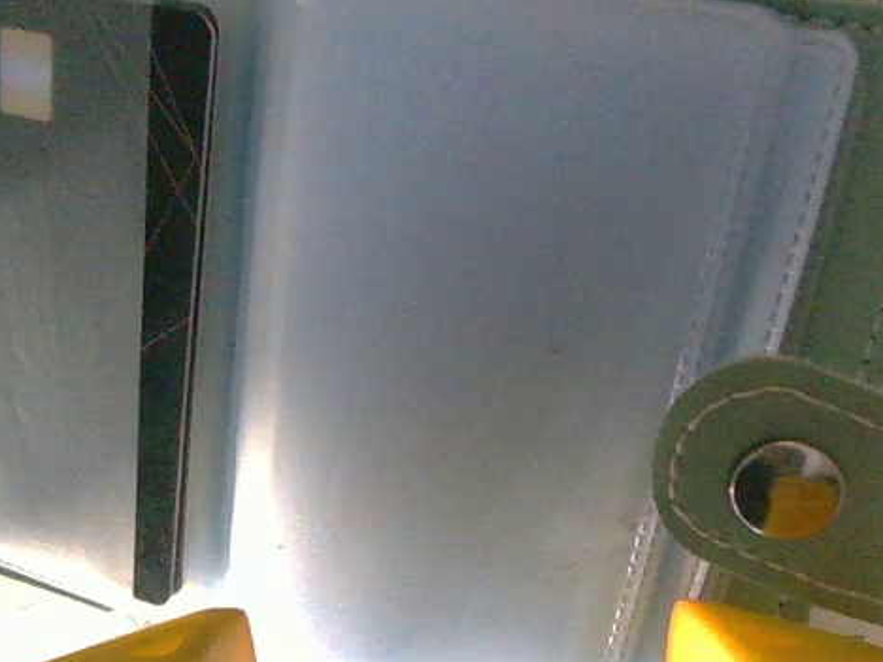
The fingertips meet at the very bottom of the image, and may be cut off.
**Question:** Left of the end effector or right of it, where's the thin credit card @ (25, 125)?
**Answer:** I'm going with left.

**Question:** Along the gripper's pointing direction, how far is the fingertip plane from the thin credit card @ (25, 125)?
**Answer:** 3.7 centimeters along the approach axis.

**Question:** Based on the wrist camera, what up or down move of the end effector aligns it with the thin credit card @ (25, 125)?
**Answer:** Roughly 5.9 centimeters up.

